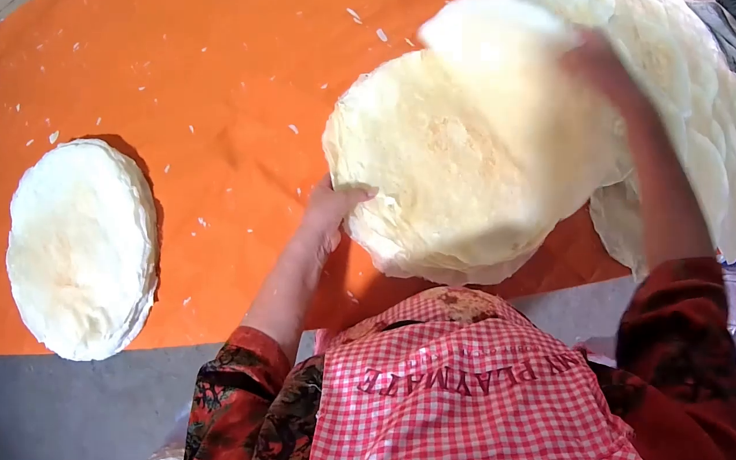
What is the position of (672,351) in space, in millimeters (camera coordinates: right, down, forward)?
(257, 95, 206)

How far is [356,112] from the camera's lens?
54.2 cm

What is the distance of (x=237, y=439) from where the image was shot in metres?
0.26

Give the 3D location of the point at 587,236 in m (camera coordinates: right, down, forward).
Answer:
(0.433, 0.003, 0.611)

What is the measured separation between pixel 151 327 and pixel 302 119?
422 mm

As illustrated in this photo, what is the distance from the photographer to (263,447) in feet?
0.69

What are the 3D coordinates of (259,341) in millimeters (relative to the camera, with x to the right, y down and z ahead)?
(-119, 117, 357)

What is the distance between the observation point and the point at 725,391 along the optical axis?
140 millimetres

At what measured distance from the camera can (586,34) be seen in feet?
1.08

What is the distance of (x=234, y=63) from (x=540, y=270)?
0.66 m

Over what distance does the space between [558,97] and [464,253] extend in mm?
273

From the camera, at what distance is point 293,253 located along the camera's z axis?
42.4 cm

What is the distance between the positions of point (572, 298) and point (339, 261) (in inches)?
53.33

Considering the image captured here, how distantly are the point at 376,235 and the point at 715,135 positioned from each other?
3.677 feet

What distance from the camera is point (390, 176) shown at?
53.6cm

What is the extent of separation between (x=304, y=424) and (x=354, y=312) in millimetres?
297

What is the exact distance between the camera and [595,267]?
61.5 cm

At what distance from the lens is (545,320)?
1.38m
